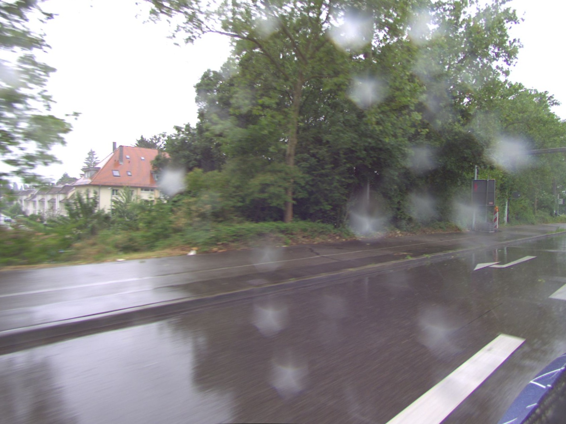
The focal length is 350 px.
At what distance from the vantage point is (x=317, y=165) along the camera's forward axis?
46.9ft

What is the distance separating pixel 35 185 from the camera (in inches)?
289

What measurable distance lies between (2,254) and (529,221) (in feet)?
133

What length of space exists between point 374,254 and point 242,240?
3.99 metres

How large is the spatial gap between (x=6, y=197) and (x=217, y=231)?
5.06 metres

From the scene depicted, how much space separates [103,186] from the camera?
4839 cm

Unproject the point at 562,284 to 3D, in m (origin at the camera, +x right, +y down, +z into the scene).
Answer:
(5.66, 1.42, 7.54)

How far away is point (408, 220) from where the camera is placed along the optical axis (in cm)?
1809

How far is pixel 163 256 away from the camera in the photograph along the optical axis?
8460 millimetres

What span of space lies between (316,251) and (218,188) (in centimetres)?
388

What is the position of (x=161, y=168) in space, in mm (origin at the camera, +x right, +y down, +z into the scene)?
(-7889, -2767, 22372)

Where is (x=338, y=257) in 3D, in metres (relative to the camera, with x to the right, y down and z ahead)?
(1.52, 1.19, 9.77)

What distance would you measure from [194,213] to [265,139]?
3.97m

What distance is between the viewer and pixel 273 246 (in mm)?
11465

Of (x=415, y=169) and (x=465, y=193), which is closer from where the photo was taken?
(x=415, y=169)

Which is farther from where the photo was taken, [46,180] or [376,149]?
[376,149]

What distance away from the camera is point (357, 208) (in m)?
17.0

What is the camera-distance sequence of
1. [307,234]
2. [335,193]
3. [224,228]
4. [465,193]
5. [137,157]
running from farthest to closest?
[137,157]
[465,193]
[335,193]
[307,234]
[224,228]

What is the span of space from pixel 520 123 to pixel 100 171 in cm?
4912

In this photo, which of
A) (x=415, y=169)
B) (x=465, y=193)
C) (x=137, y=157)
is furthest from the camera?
(x=137, y=157)

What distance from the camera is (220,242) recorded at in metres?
10.3

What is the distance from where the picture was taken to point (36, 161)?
8.04 m

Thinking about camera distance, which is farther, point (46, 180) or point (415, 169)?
point (415, 169)
